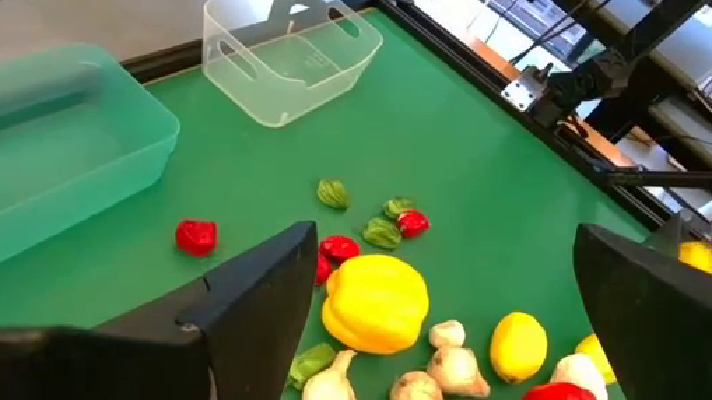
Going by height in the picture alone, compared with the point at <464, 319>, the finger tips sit higher.
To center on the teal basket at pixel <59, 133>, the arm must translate left.
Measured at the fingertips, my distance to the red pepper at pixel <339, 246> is 32.9 cm.
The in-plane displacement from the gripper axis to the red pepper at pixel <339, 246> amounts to 6.1 cm to the left and 16.2 cm down.
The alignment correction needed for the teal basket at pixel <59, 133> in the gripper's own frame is 30.2 cm to the left and 5.1 cm down.
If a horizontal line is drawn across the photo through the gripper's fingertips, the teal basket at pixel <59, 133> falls above it.
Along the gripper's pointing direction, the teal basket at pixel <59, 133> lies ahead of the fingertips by 28.1 cm.
